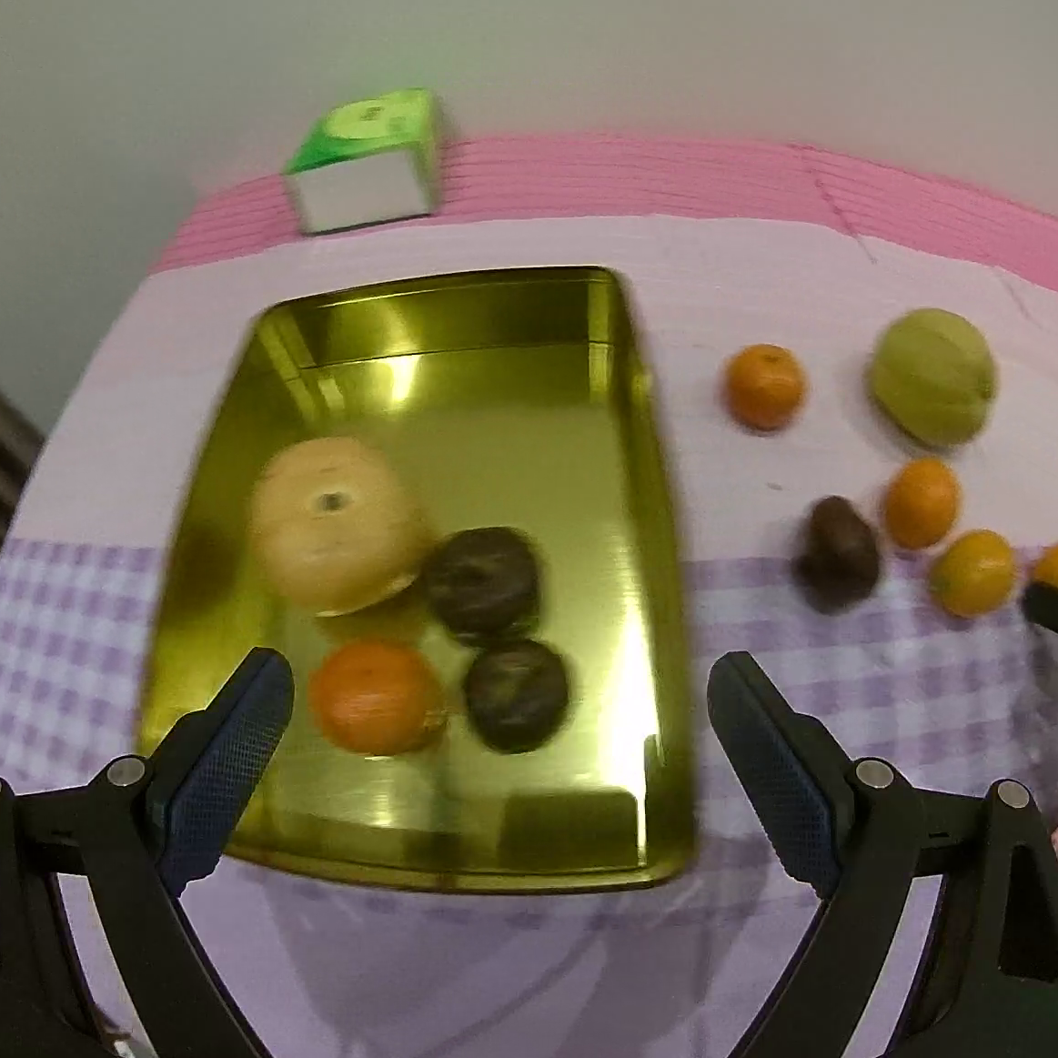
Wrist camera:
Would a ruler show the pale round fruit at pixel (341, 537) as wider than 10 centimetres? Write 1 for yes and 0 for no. 0
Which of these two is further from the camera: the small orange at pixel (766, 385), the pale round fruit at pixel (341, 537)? The small orange.
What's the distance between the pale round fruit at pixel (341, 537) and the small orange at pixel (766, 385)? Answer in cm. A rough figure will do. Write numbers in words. Eighteen centimetres.
